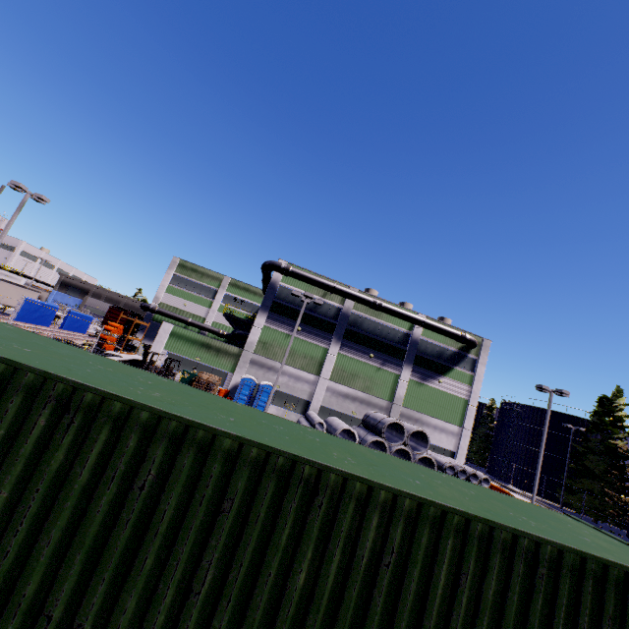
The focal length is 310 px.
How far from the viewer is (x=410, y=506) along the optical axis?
115 inches

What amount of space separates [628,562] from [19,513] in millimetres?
5730

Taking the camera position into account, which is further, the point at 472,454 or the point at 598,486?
the point at 472,454

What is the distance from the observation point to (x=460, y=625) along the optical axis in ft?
9.20

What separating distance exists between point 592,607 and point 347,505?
8.51ft

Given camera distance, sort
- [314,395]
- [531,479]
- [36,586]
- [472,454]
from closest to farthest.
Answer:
[36,586], [314,395], [531,479], [472,454]

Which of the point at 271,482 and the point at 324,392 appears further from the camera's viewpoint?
the point at 324,392

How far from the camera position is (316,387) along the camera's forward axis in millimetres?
31141

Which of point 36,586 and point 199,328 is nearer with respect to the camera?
point 36,586

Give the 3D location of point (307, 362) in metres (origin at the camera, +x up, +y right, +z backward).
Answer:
(-4.79, -0.74, -31.62)

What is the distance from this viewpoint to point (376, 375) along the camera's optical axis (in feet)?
107

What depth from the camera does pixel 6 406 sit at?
8.45 feet

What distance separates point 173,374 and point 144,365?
2445 mm

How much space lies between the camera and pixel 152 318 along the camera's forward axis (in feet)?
148

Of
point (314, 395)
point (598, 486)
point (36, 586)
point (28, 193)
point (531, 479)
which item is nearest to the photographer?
point (36, 586)

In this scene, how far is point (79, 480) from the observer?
2562 mm

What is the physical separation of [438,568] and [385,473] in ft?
2.93

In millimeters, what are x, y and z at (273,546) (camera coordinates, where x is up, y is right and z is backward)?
(-1978, -347, -2676)

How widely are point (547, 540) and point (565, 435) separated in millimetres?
55191

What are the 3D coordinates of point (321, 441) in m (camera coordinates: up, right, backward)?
(-1.63, 0.09, -4.02)

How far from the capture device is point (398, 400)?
32.2m

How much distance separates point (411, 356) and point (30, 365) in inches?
1308

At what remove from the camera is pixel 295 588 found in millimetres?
2646
